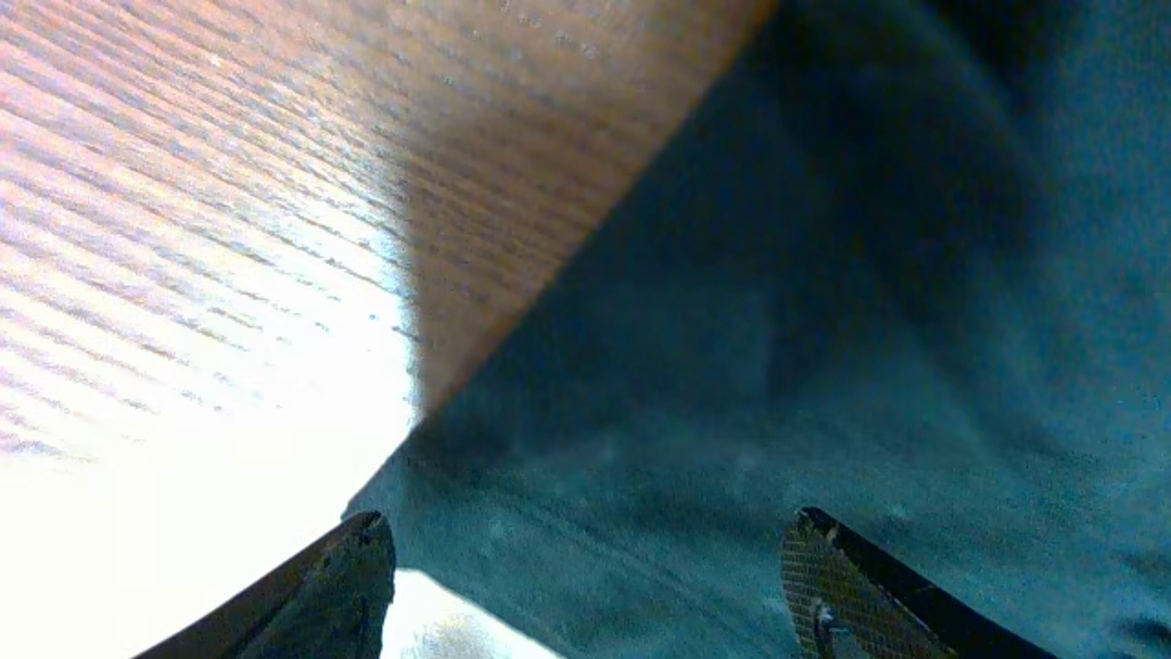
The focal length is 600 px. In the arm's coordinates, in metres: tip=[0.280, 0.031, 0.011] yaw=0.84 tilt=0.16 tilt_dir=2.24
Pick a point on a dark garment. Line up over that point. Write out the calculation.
Dark garment: pixel (848, 330)
Spot straight below the gripper: (582, 458)
Gap right in the image: about 0.050 m
Gap up in the image: about 0.028 m
Image right, in the arm's axes = (cos(yaw), sin(yaw)) = (cos(0.84), sin(0.84)) = (0.667, 0.745)
Image up, in the arm's axes = (-sin(yaw), cos(yaw)) = (-0.745, 0.667)
Move = gap right * image right + gap up * image up = 0.050 * (0.667, 0.745) + 0.028 * (-0.745, 0.667) = (0.012, 0.056) m
Goal = tip + move = (0.280, 0.031) + (0.012, 0.056) = (0.292, 0.087) m
Length of the move = sqrt(0.012^2 + 0.056^2) = 0.057 m
Lined up to begin with (within 0.02 m)? 0.057 >= 0.02, so no
